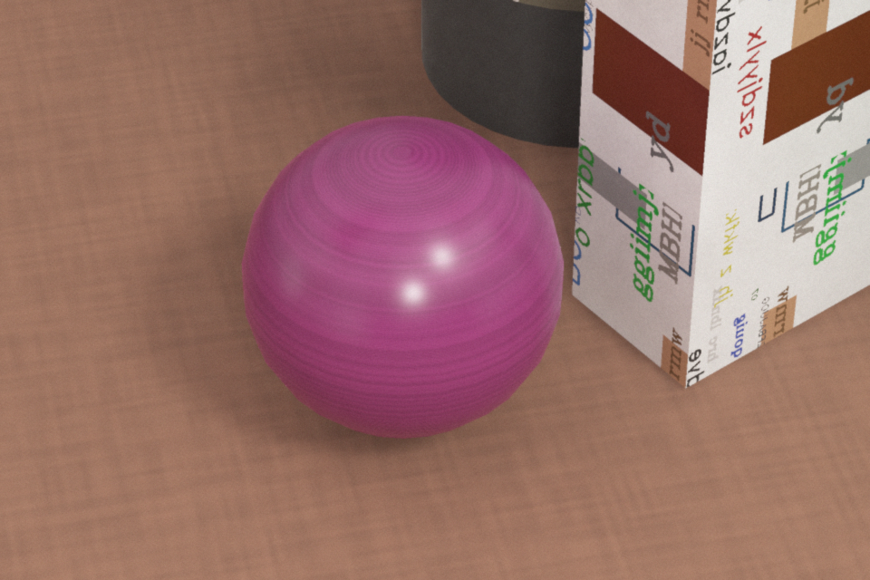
Question: What's the distance from my viewpoint to the spot at pixel (302, 402)?
Answer: 62.7 cm

Question: Give an estimate of the distance between the spot at pixel (339, 111) and the spot at pixel (520, 479).
Answer: 12.9 cm

Question: How far is the ball at (402, 276) from me, looking through this camera?
Answer: 59.5 cm

Question: I'd like to know the distance between the spot at pixel (717, 401) and the spot at pixel (794, 416).
Answer: 1.7 cm

Question: What's the depth to the spot at pixel (520, 479)?
Answer: 63.2 cm

